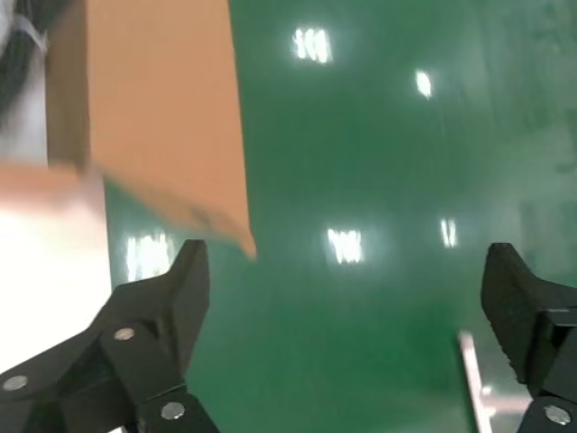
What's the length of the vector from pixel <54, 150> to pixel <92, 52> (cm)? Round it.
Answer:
6 cm
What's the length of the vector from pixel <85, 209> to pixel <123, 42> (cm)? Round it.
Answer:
10 cm
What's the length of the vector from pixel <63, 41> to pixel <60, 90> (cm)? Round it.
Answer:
3 cm
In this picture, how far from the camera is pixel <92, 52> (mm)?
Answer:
296 mm
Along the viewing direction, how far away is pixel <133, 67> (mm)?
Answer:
321 mm
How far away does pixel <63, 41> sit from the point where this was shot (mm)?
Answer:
309 mm
